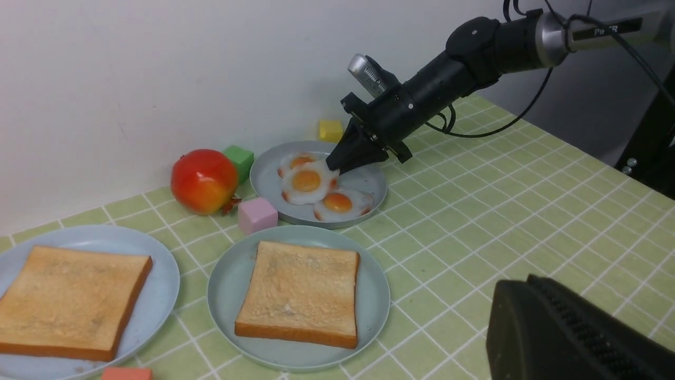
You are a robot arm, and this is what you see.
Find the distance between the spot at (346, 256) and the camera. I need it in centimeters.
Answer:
Maybe 52.5cm.
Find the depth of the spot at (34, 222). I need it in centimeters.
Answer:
The depth is 55.4cm.
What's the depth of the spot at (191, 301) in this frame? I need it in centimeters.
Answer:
Maybe 49.3cm.
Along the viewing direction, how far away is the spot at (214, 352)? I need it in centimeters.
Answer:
Close to 45.1cm.
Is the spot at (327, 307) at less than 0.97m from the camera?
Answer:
Yes.
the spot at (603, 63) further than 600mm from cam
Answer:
Yes.
